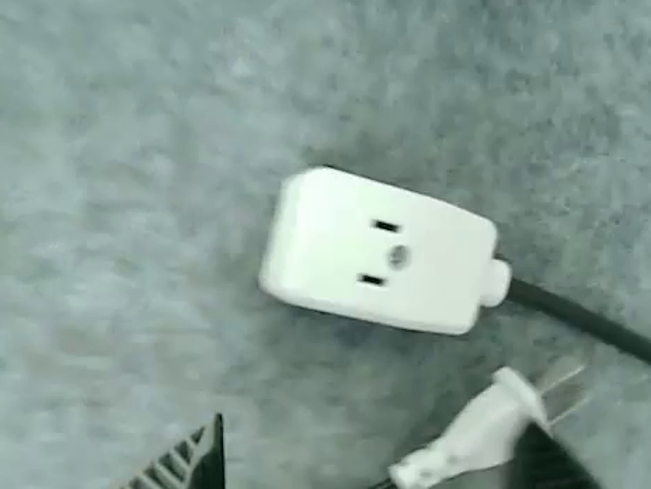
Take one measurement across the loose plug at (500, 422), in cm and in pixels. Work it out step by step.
True span ≈ 5.4 cm
Edge pixels: (429, 487), (572, 358)
Span in pixels = √((572 − 429)² + (487 − 358)²) = 193 px
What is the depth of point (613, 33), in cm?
16.9
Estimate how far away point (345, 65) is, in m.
0.159
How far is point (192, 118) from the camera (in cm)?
15.3
